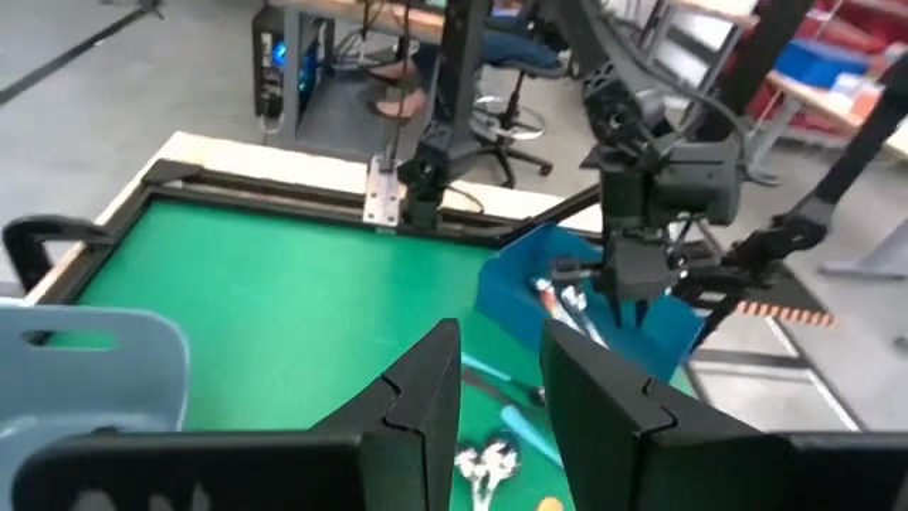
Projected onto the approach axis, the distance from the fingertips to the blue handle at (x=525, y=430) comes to 293 mm.
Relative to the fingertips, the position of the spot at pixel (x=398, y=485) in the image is lower.
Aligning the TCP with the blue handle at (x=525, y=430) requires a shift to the right.
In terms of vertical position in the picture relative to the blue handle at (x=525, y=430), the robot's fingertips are further up.
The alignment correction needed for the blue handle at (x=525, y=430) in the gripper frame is 59 mm to the right and 276 mm down.
